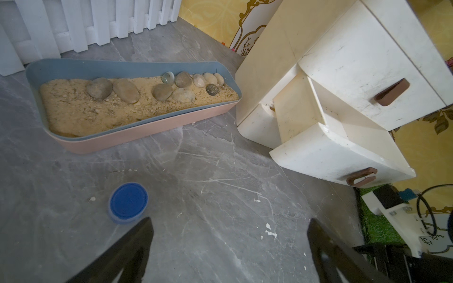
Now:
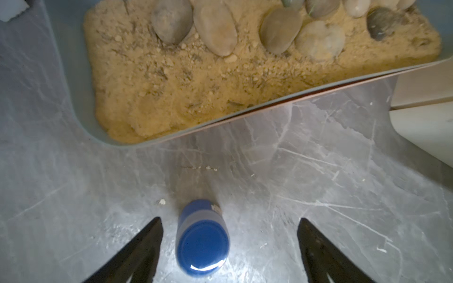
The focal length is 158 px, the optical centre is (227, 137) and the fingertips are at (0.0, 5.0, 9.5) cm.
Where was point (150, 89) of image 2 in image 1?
[87, 118]
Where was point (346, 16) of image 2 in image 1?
[196, 87]
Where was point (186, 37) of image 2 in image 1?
[108, 96]
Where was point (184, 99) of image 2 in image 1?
[109, 122]
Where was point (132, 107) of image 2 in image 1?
[75, 125]
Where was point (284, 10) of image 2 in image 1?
[162, 84]
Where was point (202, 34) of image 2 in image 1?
[118, 93]
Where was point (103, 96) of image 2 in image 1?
[55, 121]
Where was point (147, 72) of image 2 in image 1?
[84, 111]
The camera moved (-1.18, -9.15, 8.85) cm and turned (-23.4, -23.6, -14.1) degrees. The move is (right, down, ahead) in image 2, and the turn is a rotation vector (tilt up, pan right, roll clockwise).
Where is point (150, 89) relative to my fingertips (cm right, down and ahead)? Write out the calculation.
Match in image 1: (87, 118)
Lens distortion: small
Corrected for the turn = (87, 118) rotated by (23.4, 23.6, 14.1) degrees = (178, 33)
Disparity in y = 33 - 89 = -56 px
Pixels from centre = 33 - 137 = -104 px
Depth = (focal length * move down - pixels from centre * move ahead) / disparity = (158 * (-9.15) - (-104) * 8.85) / (-56) = (-1445.7 - (-920.4)) / (-56) = -525.3 / (-56) = 9.4 cm
Right of the camera ~ -4.6 cm
Down from the camera ~ -2.7 cm
From the fingertips = (right, down, depth) - fingertips = (-4.6, -2.7, 9.4) - (0.0, 5.0, 9.5) = (-4.6, -7.7, -0.1) cm
Between the fingers? no
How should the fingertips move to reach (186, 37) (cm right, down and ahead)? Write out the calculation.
Match in image 1: (108, 96)
Lens distortion: small
Corrected for the turn = (108, 96) rotated by (23.4, 23.6, 14.1) degrees = (195, 8)
Disparity in y = 8 - 37 = -29 px
Pixels from centre = 8 - 137 = -129 px
Depth = (focal length * move down - pixels from centre * move ahead) / disparity = (158 * (-9.15) - (-129) * 8.85) / (-29) = (-1445.7 - (-1141.65)) / (-29) = -304.05 / (-29) = 10.5 cm
Right of the camera ~ -2.7 cm
Down from the camera ~ -6.2 cm
From the fingertips = (right, down, depth) - fingertips = (-2.7, -6.2, 10.5) - (0.0, 5.0, 9.5) = (-2.7, -11.2, 1.0) cm
Between the fingers? no
